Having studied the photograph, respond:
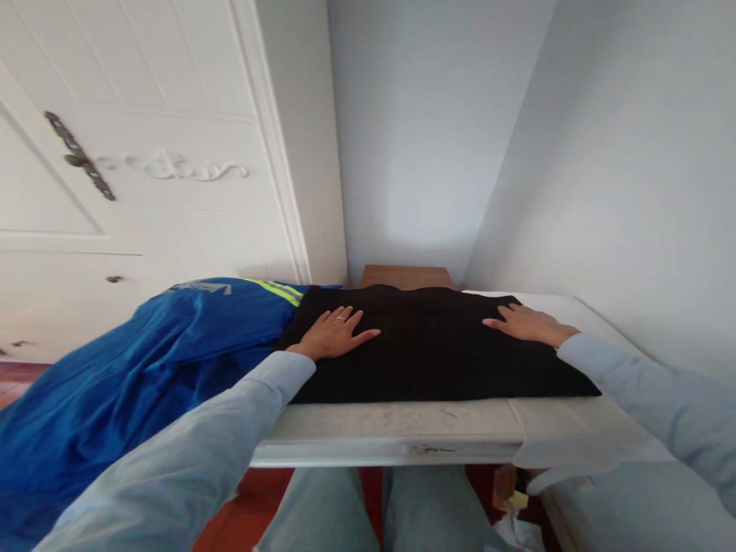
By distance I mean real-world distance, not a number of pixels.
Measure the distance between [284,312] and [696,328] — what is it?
2.756 feet

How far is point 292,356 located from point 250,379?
5.6cm

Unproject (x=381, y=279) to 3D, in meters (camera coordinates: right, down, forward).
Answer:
(0.070, 0.025, 1.126)

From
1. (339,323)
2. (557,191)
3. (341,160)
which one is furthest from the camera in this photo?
(341,160)

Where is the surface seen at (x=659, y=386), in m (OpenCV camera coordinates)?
(0.307, 0.156, 0.203)

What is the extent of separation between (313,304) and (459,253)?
1085 mm

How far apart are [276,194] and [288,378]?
57.7cm

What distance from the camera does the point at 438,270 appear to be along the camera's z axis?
1.283m

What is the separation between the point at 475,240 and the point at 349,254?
2.453 feet

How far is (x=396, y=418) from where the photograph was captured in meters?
0.322

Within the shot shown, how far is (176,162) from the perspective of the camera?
63.5 centimetres

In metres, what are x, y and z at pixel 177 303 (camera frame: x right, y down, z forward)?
(-0.330, 0.065, 0.487)

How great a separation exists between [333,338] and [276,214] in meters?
0.488

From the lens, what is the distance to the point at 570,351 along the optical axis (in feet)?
0.949

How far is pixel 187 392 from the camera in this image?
1.153 ft

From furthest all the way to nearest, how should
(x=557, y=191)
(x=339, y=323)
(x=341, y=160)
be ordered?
(x=341, y=160), (x=557, y=191), (x=339, y=323)

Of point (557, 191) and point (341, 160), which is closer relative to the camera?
point (557, 191)

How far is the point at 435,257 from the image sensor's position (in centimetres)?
138.8

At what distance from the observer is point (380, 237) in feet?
4.407

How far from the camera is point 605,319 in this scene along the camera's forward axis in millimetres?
483

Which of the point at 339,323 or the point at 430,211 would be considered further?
the point at 430,211

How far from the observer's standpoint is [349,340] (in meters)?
0.434

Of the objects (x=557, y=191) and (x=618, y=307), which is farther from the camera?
(x=557, y=191)
